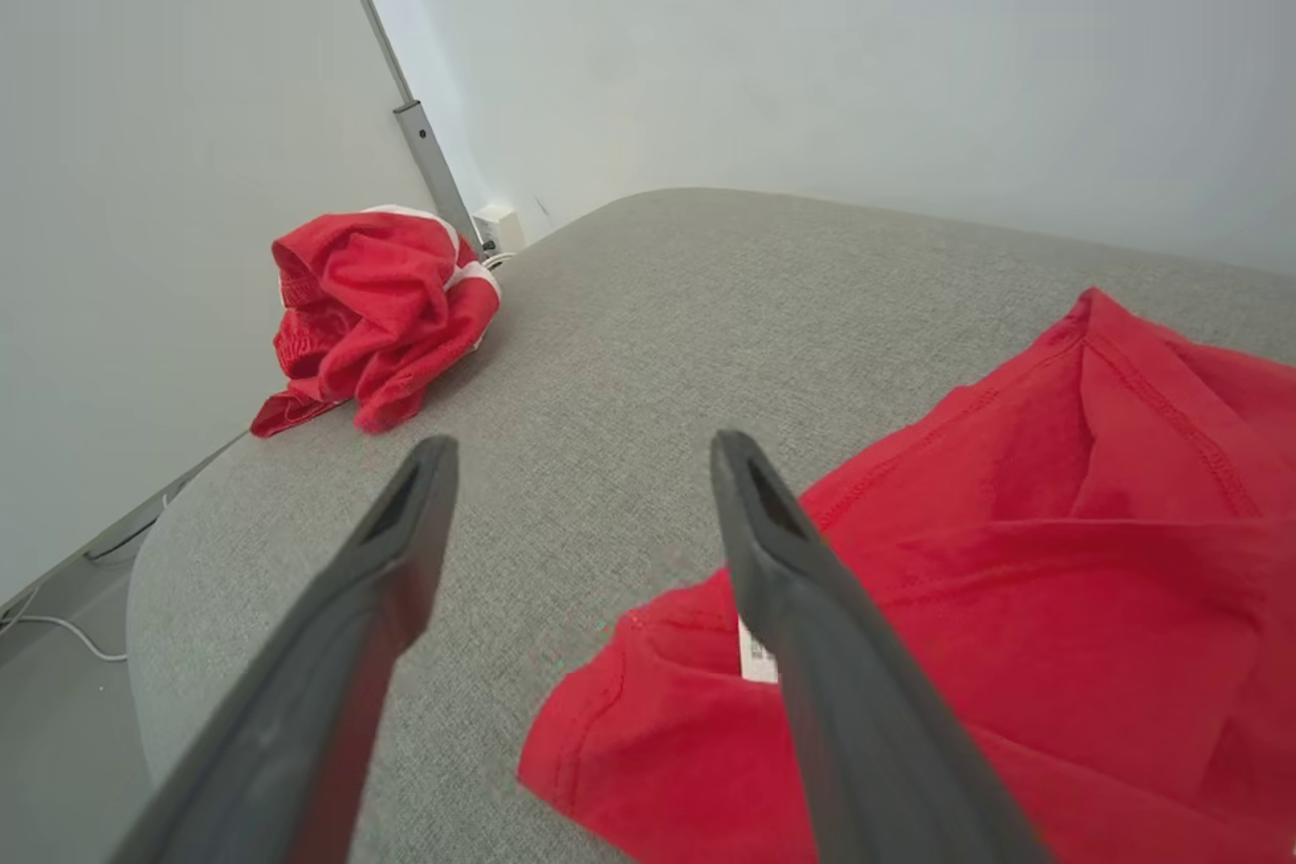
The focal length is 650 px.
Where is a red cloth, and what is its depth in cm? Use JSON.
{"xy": [392, 296], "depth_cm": 33.3}
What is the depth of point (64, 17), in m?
0.685
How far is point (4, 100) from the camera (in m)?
0.675
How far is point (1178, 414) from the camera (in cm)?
18.5
